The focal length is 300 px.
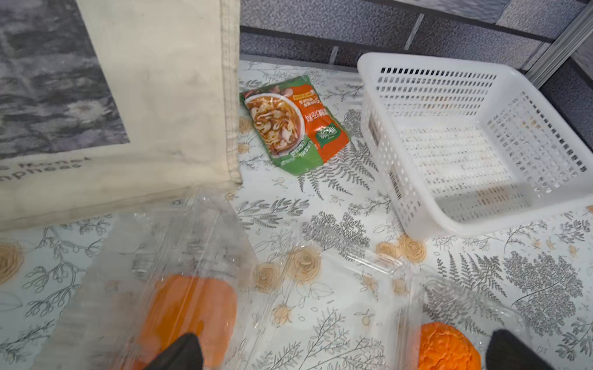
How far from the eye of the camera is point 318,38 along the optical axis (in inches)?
20.52

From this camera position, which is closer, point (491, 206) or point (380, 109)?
point (380, 109)

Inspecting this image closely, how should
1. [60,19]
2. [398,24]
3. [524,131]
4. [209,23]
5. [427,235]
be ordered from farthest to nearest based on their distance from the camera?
[398,24]
[524,131]
[427,235]
[209,23]
[60,19]

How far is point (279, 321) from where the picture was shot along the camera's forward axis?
0.297 meters

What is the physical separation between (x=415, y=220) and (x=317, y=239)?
117 millimetres

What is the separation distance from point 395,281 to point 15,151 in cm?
35.8

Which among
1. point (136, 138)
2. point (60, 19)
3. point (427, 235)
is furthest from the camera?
point (427, 235)

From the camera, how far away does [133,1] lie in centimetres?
19.1

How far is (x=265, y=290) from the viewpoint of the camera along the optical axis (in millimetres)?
310

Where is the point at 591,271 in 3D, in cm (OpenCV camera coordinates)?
(46.0, 12.8, 40.2)

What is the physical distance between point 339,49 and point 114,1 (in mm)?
423

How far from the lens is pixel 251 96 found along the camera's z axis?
1.397 ft

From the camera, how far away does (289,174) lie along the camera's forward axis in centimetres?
39.0

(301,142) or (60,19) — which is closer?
(60,19)

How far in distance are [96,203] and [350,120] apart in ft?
1.096

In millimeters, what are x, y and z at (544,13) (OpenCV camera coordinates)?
(527, -342, 547)

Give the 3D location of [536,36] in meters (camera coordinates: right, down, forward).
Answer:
(0.543, -0.317, 0.589)

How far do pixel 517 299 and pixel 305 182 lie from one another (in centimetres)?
31.4

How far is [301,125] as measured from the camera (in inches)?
16.57

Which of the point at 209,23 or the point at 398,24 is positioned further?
the point at 398,24

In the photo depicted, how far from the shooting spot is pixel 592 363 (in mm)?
326

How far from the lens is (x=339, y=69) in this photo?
547 millimetres

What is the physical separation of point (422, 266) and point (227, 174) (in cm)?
26.1
